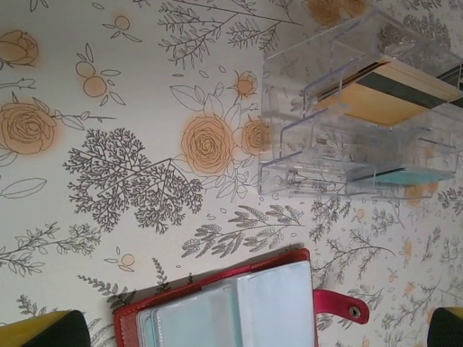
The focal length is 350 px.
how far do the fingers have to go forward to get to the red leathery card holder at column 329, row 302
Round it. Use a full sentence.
Counting only the direction the gripper points, the red leathery card holder at column 329, row 302 is ahead of the jaw tips by 16 cm.
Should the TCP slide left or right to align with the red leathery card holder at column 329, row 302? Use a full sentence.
Relative to my fingers, the red leathery card holder at column 329, row 302 is on my right.
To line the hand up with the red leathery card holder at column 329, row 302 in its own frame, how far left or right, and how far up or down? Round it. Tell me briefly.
Move the gripper 6 cm right and 14 cm down.
